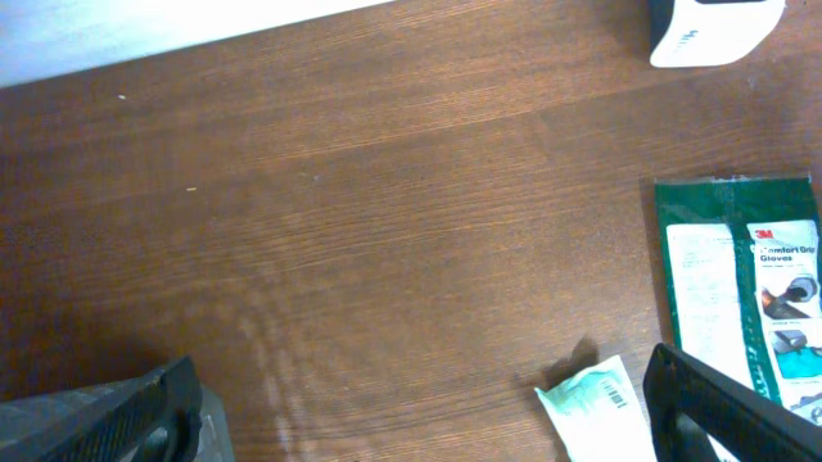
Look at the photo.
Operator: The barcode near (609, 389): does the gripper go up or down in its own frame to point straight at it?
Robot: down
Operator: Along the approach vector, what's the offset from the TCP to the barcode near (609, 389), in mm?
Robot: ~182 millimetres
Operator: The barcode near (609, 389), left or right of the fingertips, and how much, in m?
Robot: 0.165 metres to the right
